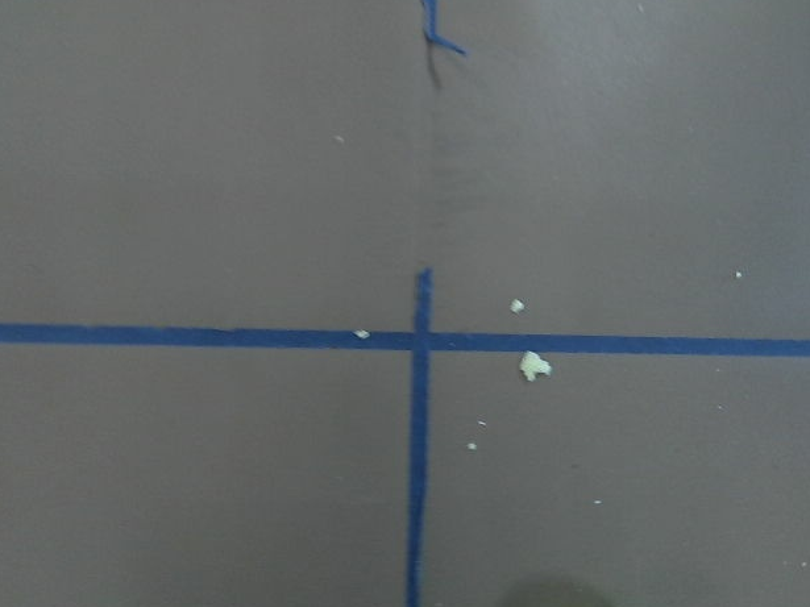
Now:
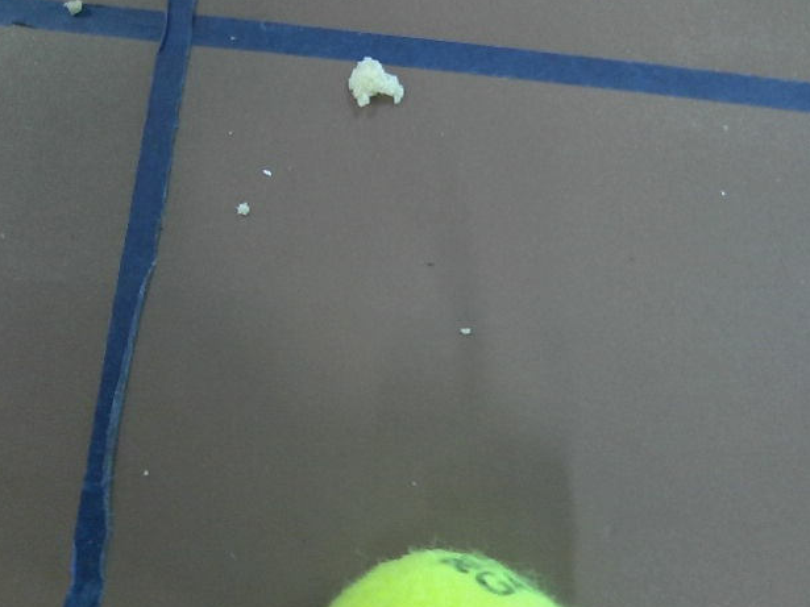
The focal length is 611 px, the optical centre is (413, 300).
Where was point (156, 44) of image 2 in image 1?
[410, 352]
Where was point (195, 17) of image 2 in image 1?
[430, 334]
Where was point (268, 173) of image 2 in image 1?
[482, 423]
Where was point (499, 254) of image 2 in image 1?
[611, 457]
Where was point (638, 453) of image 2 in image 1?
[692, 559]
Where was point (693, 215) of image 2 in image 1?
[708, 424]
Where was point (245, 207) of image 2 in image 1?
[472, 444]
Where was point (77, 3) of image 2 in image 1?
[364, 332]
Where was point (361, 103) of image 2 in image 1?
[530, 379]
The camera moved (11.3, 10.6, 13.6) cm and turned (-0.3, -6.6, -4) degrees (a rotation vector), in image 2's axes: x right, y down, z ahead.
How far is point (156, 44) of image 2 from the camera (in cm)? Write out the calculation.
Match in image 1: (410, 352)
Lens distortion: small
Corrected for the turn = (410, 352) rotated by (0.3, 6.6, 4) degrees = (477, 351)
Disparity in x = 477 - 156 = 321 px
Pixels from centre = 477 - 413 = 64 px
Depth = (focal length * move right - pixels from centre * move ahead) / disparity = (611 * 11.3 - 64 * 13.6) / 321 = (6904.3 - 870.4) / 321 = 6033.9 / 321 = 18.8 cm
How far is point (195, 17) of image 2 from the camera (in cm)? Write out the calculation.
Match in image 1: (430, 334)
Lens distortion: small
Corrected for the turn = (430, 334) rotated by (0.3, 6.6, 4) degrees = (499, 335)
Disparity in y = 335 - 17 = 318 px
Pixels from centre = 335 - 300 = 35 px
Depth = (focal length * move down - pixels from centre * move ahead) / disparity = (611 * 10.6 - 35 * 13.6) / 318 = (6476.6 - 476) / 318 = 6000.6 / 318 = 18.9 cm
